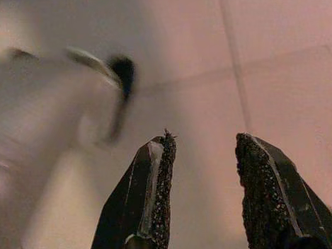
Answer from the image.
what depth is the pale tiled floor at 292,51 at
I need it in centimetres. Format: JSON

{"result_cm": 64.2}

Which has the lower depth value, the spot at pixel 138,229 or the spot at pixel 208,72? Format: JSON

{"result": "spot at pixel 138,229"}

Tell me how far into the scene the spot at pixel 138,187 sits, measured from the camera. I need it in centimetres. Format: JSON

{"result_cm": 8.1}

